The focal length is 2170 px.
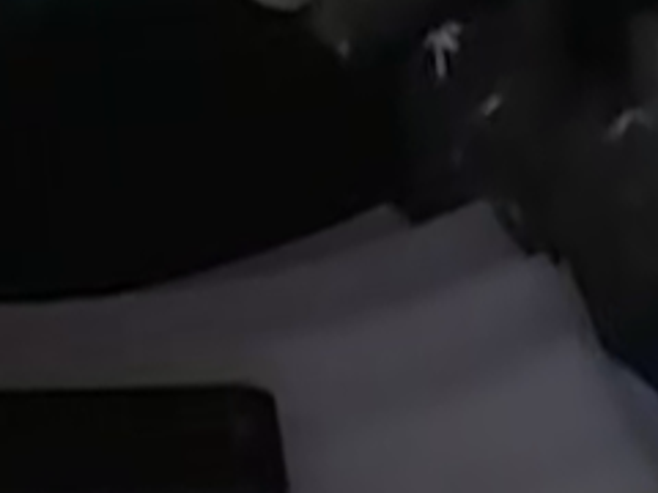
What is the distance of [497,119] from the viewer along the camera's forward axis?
1.424 metres

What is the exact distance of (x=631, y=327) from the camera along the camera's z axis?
2.452ft

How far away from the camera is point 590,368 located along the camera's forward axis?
719mm

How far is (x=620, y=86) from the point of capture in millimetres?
1496

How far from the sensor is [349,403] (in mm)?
734

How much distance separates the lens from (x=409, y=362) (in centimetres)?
74.7

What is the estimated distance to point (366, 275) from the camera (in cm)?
80.8
